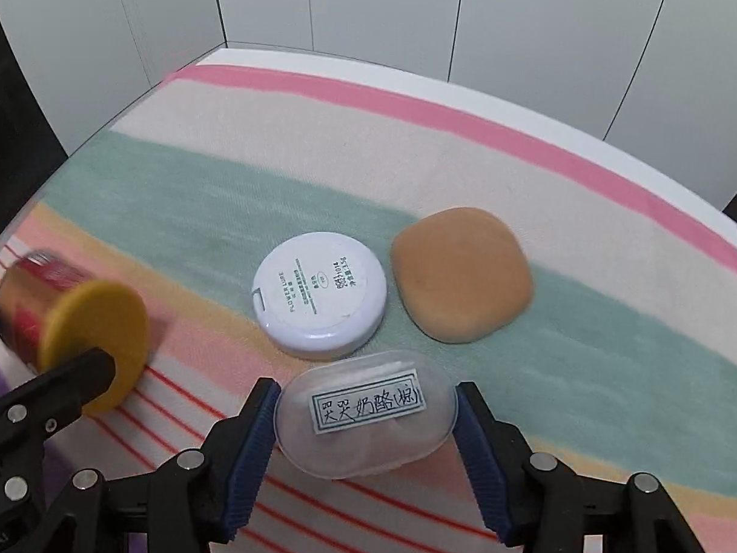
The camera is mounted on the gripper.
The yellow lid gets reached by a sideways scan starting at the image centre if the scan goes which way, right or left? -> Left.
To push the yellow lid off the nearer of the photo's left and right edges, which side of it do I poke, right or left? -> Right.
